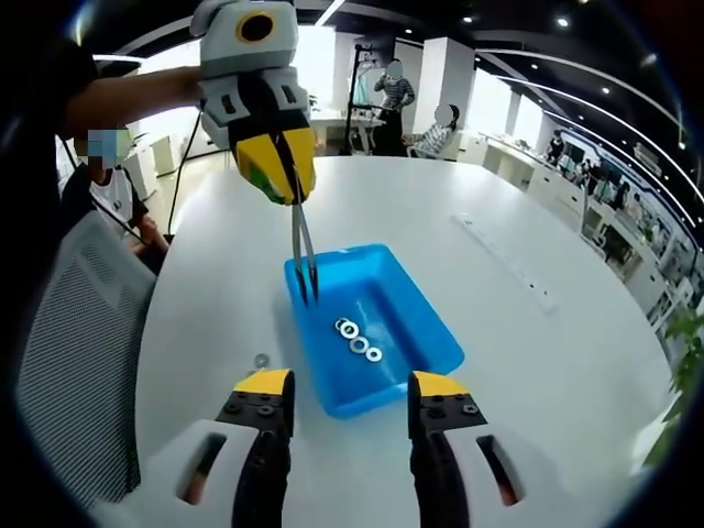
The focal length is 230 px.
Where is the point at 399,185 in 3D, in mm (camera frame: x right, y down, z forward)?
(121, -221, 577)

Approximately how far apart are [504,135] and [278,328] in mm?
5898

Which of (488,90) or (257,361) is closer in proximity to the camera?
(257,361)

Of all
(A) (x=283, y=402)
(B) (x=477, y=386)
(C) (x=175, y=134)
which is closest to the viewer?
(A) (x=283, y=402)

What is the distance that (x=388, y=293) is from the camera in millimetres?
276

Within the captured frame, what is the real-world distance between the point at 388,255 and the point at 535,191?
8.481 ft

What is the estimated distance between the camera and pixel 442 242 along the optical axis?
393mm

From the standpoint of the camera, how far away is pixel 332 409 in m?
0.14

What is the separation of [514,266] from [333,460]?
0.42 meters

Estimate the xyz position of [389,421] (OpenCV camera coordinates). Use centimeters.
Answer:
(3.2, 13.7, 17.4)

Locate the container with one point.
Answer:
(441,358)

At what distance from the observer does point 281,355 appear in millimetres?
215

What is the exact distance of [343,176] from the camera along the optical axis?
0.59m

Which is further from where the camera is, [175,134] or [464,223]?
[175,134]

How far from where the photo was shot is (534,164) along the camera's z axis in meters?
2.05

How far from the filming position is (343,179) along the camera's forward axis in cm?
57.4

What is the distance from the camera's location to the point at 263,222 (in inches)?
15.51

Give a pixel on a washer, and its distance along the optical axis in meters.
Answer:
(262, 360), 0.208 meters

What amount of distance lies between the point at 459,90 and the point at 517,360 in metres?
4.73

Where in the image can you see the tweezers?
[297,246]
